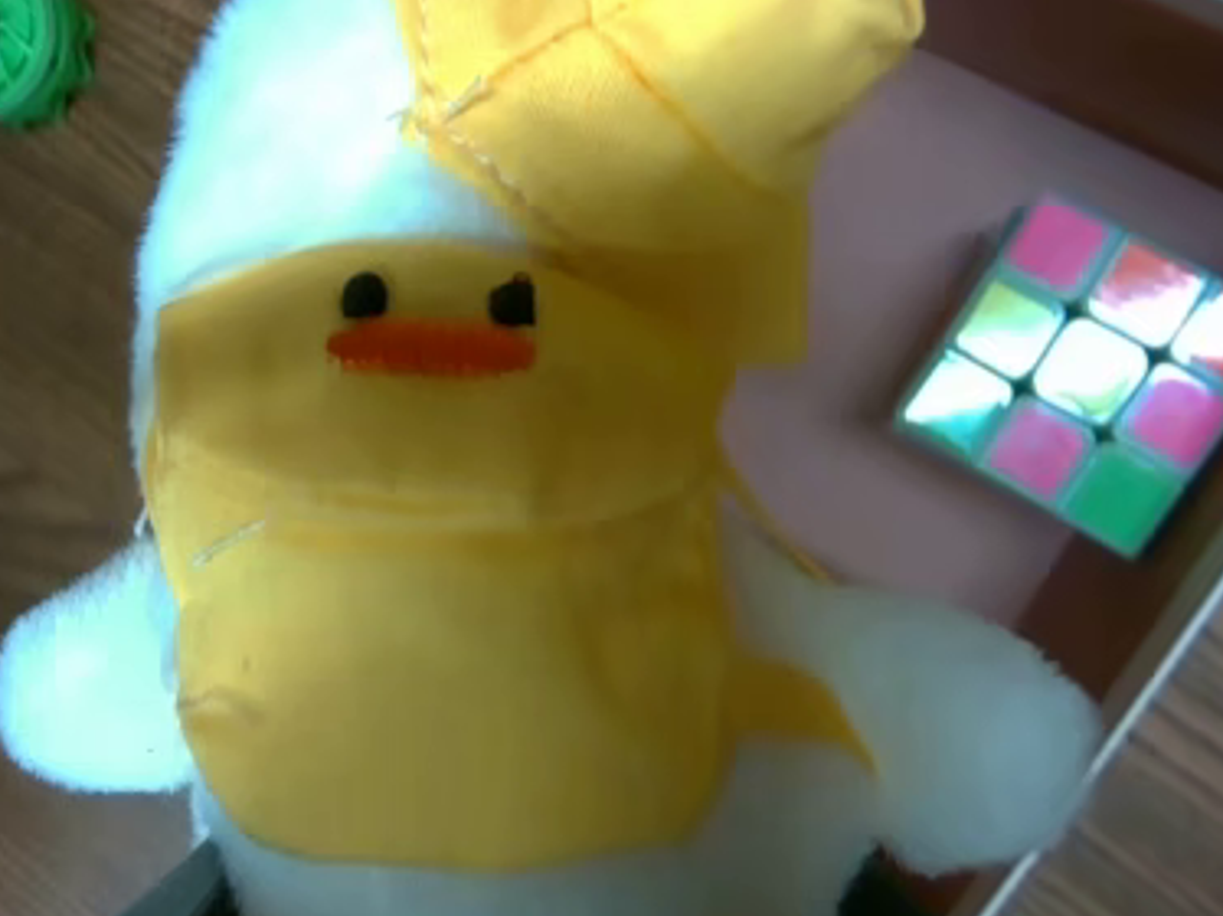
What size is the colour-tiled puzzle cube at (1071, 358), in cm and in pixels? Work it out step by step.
Actual size ≈ 5.5 cm
Opposite edges: (968, 299), (1215, 440)
Apparent size = √((1215 - 968)² + (440 - 299)²) = 284 px
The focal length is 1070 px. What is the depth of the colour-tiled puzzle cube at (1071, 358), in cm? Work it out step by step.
Depth = focal length × actual size / apparent size = 1070 × 5.5 / 284 = 20.7 cm
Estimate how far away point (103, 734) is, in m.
0.09
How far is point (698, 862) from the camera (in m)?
0.07
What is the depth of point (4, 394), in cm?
35.6
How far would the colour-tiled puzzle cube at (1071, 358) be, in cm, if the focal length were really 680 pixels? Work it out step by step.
Depth = focal length × actual size / apparent size = 680 × 5.5 / 284 = 13.2 cm
